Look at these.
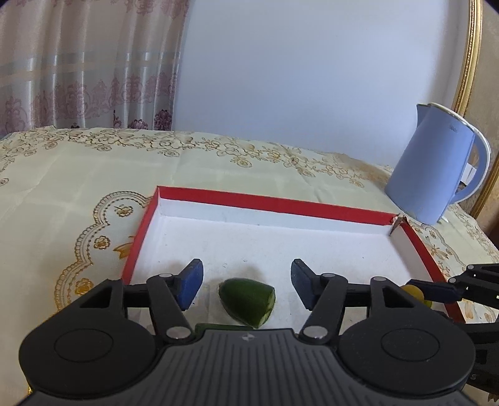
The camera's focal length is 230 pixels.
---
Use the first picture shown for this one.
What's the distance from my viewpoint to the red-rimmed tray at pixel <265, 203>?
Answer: The camera is 24.7 cm from the red-rimmed tray at pixel <265, 203>.
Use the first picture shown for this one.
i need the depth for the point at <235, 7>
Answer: Approximately 76.1 cm.
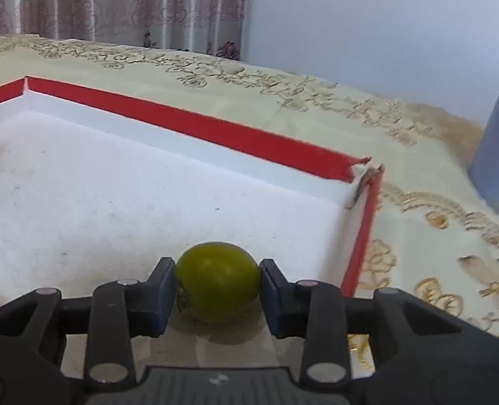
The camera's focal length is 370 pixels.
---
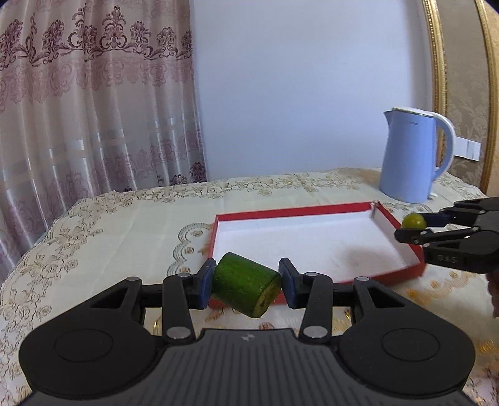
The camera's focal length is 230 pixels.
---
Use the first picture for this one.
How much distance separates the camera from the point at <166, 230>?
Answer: Roughly 22.0 cm from the viewpoint.
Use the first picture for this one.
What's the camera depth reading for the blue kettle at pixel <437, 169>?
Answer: The blue kettle at pixel <437, 169> sits about 33.2 cm away.
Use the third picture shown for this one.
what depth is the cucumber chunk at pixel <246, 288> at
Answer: I'd say 12.2 cm.
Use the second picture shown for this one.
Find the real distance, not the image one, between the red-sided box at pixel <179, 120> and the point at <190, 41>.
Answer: approx 99.8 cm
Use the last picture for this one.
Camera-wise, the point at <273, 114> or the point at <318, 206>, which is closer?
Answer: The point at <318, 206> is nearer.
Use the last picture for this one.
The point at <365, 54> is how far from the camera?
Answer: Estimated at 81.7 cm.
